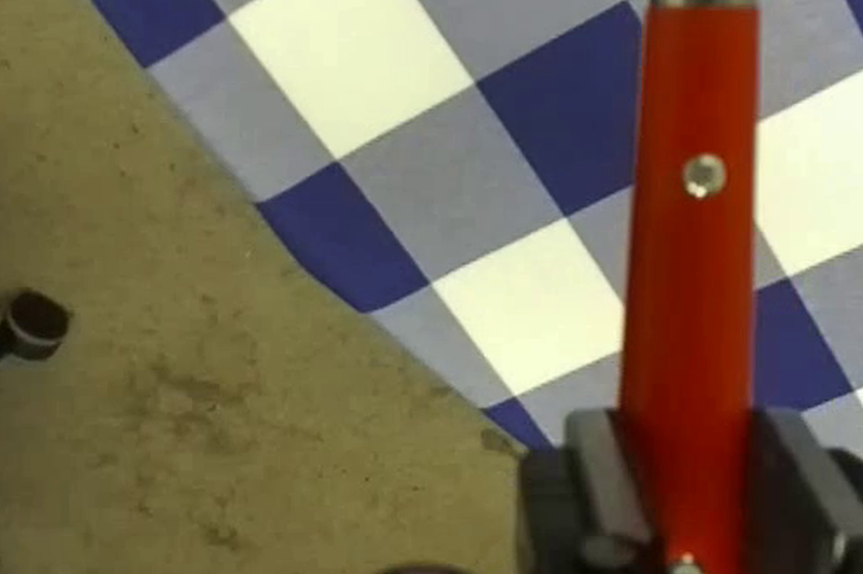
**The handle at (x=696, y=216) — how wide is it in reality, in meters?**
The handle at (x=696, y=216): about 0.015 meters.

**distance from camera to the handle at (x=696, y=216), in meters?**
Its depth is about 0.155 meters.

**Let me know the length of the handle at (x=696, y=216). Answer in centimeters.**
Best guess, 6.8 centimeters.

